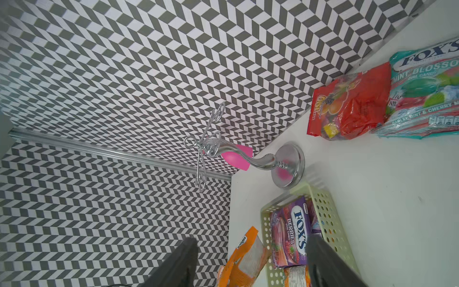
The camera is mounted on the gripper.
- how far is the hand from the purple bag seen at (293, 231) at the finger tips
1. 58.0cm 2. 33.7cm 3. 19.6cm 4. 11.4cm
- 2
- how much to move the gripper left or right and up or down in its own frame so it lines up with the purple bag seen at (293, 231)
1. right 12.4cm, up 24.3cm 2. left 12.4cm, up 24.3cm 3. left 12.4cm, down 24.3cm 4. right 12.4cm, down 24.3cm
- 4
